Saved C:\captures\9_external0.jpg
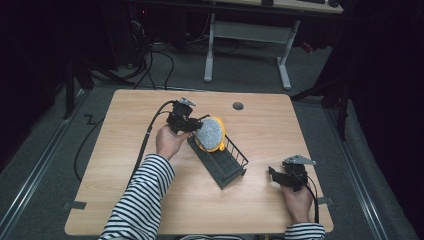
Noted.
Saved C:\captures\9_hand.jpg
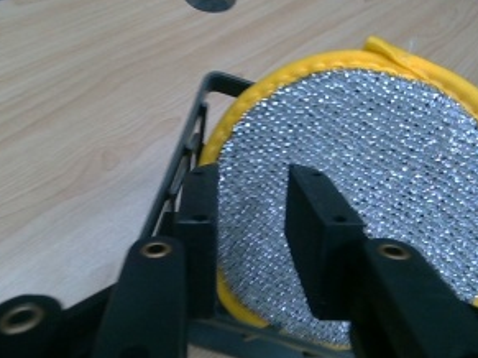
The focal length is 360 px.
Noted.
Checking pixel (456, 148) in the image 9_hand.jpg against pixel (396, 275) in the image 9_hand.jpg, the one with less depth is pixel (396, 275) in the image 9_hand.jpg.
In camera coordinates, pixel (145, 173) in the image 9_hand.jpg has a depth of 22.8 centimeters.
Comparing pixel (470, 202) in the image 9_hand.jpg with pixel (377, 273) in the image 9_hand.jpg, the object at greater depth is pixel (470, 202) in the image 9_hand.jpg.
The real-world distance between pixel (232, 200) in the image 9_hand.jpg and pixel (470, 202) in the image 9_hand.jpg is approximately 8.0 centimeters.
